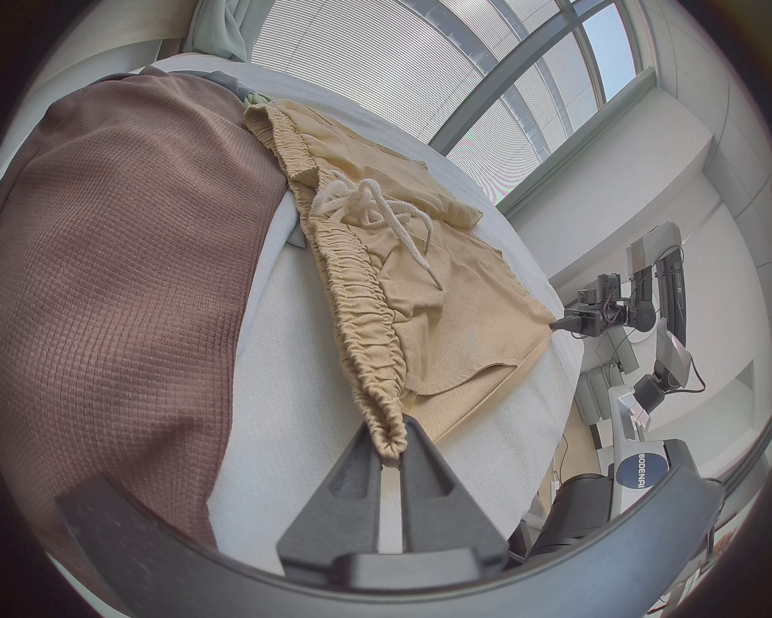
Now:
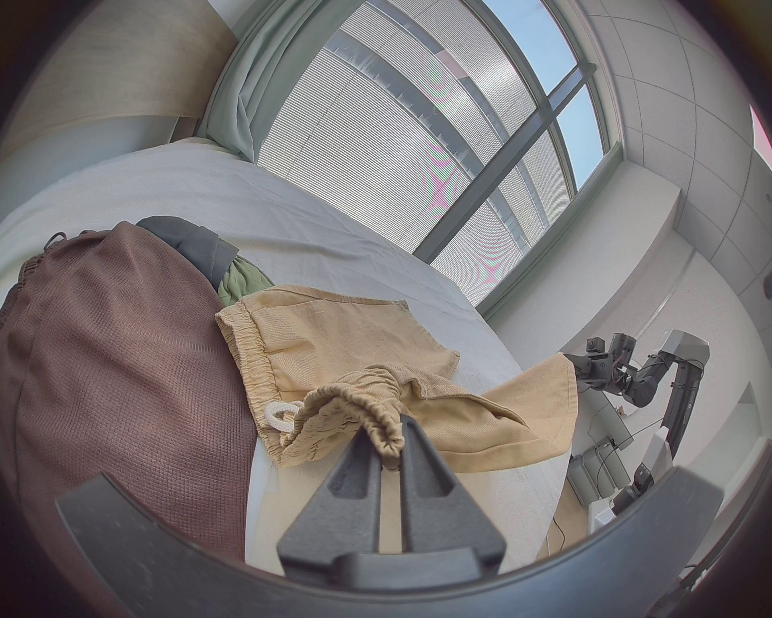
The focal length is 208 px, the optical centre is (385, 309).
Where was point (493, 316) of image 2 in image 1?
[508, 221]
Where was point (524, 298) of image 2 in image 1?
[542, 204]
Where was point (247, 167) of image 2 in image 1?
[241, 65]
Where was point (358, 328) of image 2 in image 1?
[380, 160]
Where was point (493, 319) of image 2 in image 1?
[508, 224]
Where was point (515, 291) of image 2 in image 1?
[533, 197]
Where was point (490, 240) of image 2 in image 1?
[509, 137]
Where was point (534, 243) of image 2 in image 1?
[555, 148]
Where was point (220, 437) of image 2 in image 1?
[250, 166]
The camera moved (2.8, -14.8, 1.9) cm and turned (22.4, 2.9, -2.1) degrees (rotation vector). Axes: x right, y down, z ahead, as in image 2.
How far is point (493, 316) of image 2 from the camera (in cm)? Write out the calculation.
Same point in image 1: (508, 221)
Lens distortion: too large to triangulate
Depth by eye ≈ 206.1 cm
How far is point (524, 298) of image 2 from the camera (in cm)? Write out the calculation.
Same point in image 1: (542, 204)
Lens distortion: too large to triangulate
Depth by eye ≈ 186.3 cm
